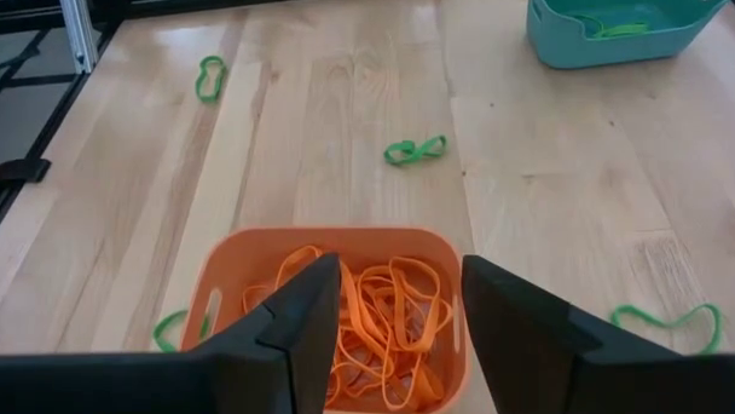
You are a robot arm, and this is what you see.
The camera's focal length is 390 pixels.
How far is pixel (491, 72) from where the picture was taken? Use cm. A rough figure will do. 39 cm
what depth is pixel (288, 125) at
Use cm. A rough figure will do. 38 cm
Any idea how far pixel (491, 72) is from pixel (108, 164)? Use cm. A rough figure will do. 39 cm
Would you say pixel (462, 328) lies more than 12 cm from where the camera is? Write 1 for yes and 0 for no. 1
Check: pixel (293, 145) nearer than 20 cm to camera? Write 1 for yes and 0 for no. 0
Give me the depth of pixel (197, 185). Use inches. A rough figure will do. 14 in
